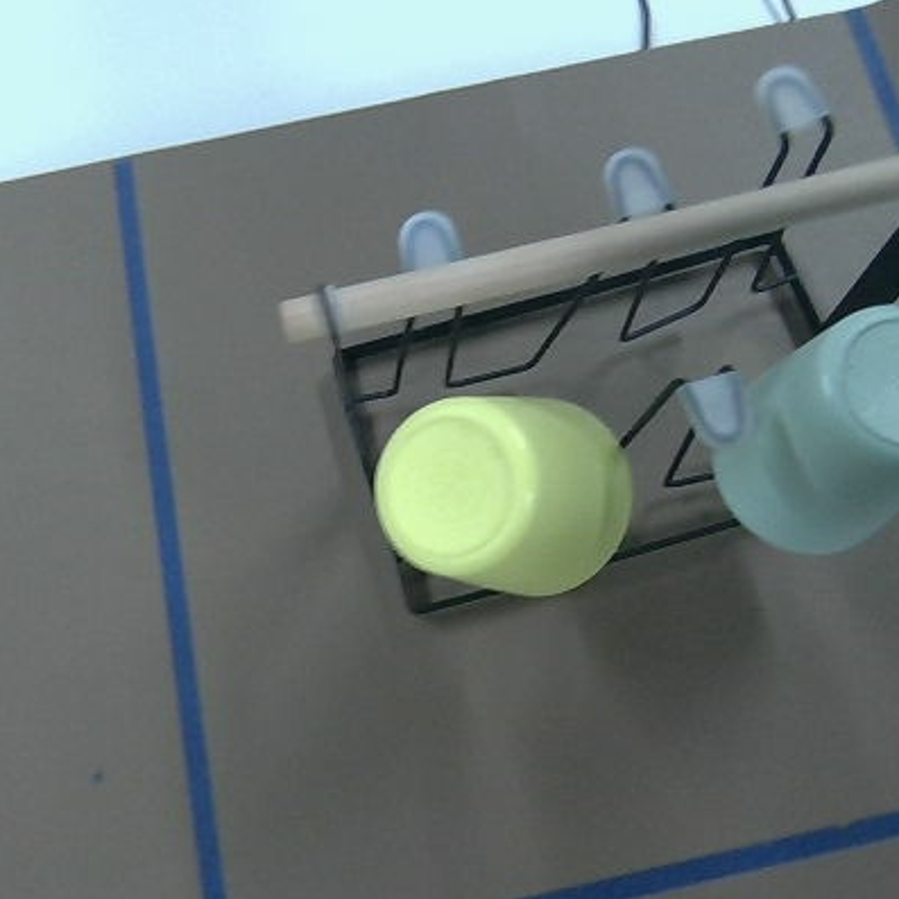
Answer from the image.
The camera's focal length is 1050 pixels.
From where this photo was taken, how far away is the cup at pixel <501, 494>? 322 mm
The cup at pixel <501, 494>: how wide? 63 mm
